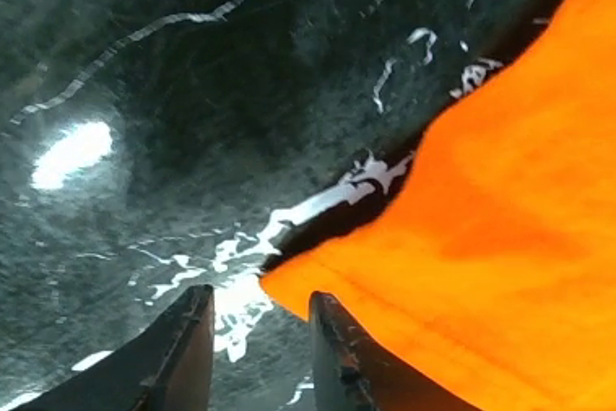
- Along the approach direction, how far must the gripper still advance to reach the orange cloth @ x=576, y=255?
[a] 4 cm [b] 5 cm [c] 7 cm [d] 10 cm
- [a]
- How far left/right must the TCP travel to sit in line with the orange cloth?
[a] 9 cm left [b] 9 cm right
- [b]
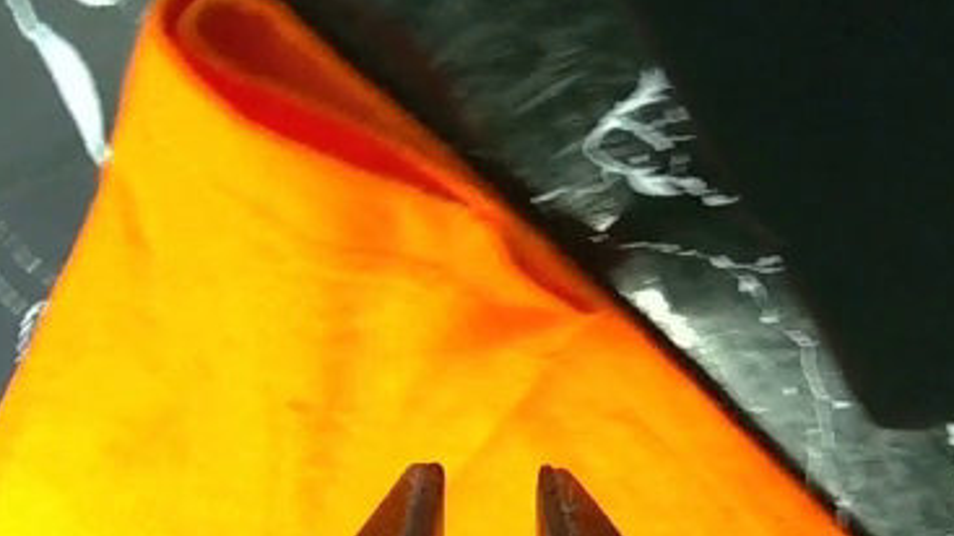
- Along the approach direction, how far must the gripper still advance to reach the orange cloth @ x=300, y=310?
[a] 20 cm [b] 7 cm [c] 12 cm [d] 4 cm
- [d]
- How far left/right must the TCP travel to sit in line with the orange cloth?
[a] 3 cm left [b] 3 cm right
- [a]
